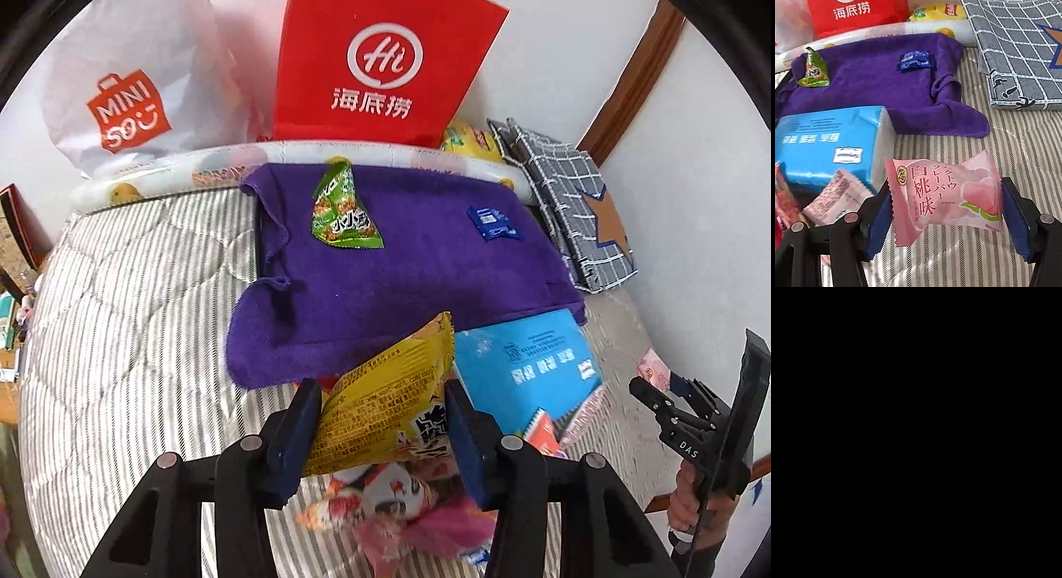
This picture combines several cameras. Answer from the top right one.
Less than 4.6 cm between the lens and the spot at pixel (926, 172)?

nope

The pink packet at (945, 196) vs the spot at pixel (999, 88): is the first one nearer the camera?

yep

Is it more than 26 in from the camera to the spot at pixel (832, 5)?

nope

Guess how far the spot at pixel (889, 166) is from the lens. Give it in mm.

Close to 103 mm.

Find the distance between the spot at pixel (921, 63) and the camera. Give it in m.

It's about 0.291 m away.

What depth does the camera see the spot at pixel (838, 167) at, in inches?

It's roughly 6.1 in from the lens.

